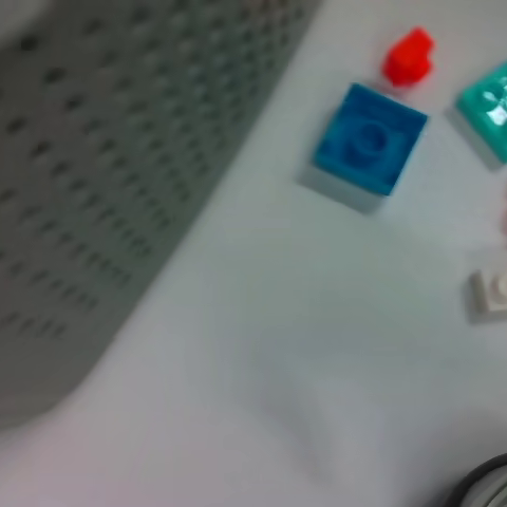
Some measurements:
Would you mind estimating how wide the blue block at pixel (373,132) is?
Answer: 3.1 cm
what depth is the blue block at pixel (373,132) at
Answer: 24.0 cm
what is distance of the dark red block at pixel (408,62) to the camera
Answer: 24.0 cm
